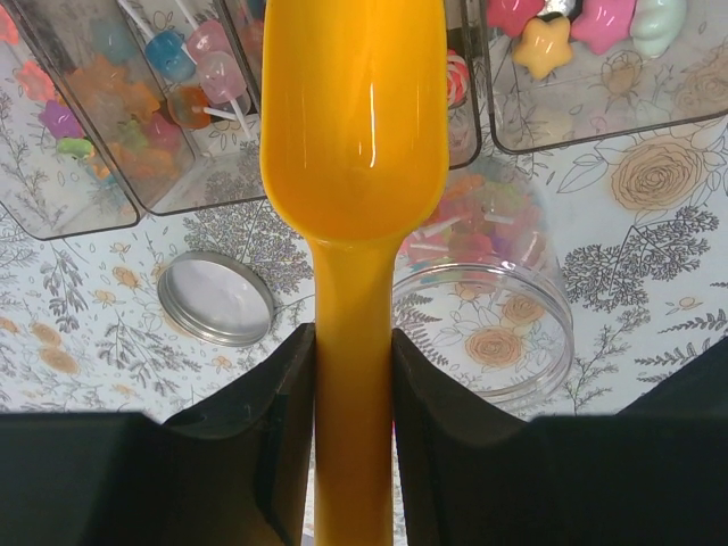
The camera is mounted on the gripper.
The depth of the point at (592,212) is 23.5 cm.
In this image, the depth of the point at (193,446) is roughly 4.3 cm.
The real-world distance between the point at (127,148) and the point at (193,446) is approximately 20.1 cm.
Between the point at (180,261) and the point at (100,482), the distance is 29.6 cm.
The depth of the point at (100,482) is 3.1 cm.
The photo places the point at (180,261) at a depth of 30.7 cm.
From the point at (592,212) to the point at (580,225) it is 1.0 cm.
Between the point at (127,148) and the point at (580,225), the nearer to the camera turns out to be the point at (127,148).
